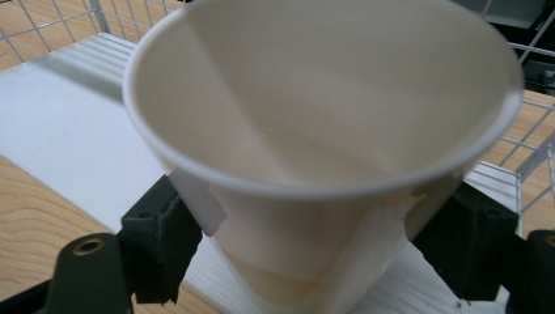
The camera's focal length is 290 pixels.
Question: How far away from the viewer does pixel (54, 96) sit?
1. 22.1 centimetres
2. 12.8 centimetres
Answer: 1

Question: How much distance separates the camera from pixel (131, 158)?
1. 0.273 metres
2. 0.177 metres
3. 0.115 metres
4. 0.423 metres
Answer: 2

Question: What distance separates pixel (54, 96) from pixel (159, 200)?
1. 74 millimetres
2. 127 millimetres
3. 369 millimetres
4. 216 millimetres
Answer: 4

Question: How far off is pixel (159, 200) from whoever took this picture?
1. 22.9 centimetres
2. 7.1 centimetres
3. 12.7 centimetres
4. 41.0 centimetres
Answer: 2

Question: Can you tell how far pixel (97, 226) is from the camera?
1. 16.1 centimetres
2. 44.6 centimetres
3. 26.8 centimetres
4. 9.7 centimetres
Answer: 1

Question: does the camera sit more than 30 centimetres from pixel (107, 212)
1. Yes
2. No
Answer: 2

